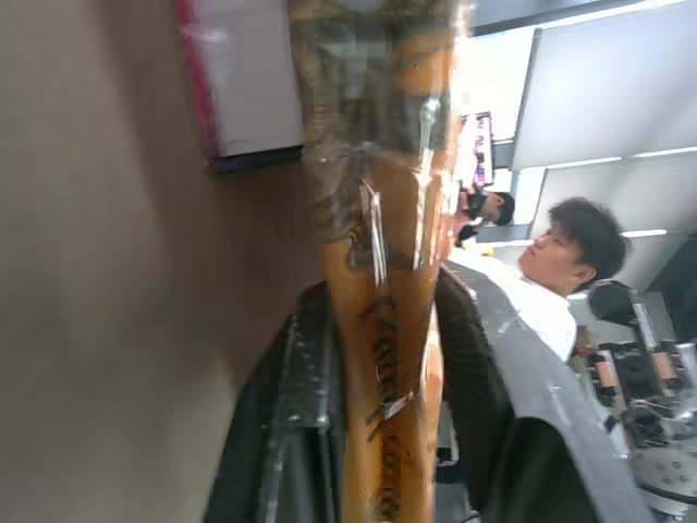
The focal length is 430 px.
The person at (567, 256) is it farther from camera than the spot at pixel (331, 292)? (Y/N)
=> Y
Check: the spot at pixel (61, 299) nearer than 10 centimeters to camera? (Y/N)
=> Y
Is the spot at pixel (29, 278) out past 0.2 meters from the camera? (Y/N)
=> N
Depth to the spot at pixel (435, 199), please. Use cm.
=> 7.3
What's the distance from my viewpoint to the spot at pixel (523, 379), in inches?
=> 2.4
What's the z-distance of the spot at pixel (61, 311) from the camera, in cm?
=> 7.9
